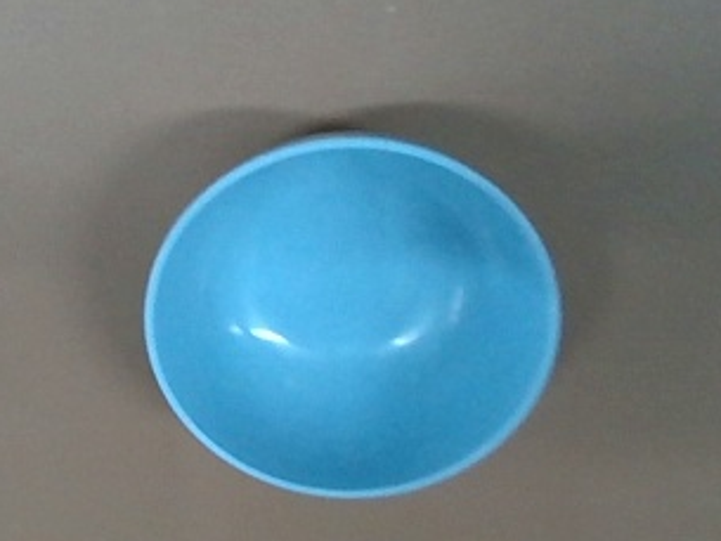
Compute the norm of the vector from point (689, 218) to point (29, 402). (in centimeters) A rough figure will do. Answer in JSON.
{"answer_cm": 27}
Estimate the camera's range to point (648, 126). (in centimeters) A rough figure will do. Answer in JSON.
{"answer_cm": 34}
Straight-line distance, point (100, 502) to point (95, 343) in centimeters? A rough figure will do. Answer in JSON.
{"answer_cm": 8}
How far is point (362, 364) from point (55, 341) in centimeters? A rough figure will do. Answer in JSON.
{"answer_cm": 13}
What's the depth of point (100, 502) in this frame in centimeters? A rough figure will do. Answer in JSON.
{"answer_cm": 40}
